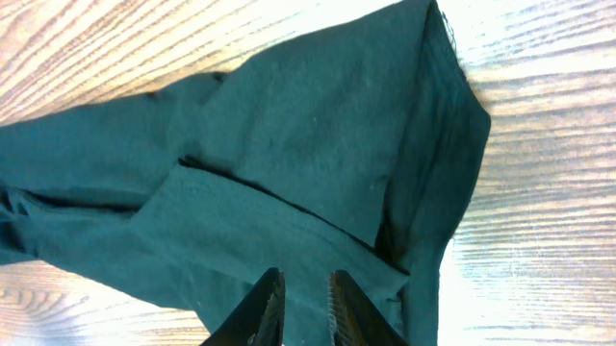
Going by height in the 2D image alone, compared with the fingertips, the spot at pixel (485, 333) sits lower.
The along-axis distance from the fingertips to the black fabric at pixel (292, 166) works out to 10 cm.
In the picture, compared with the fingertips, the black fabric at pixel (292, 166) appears higher.
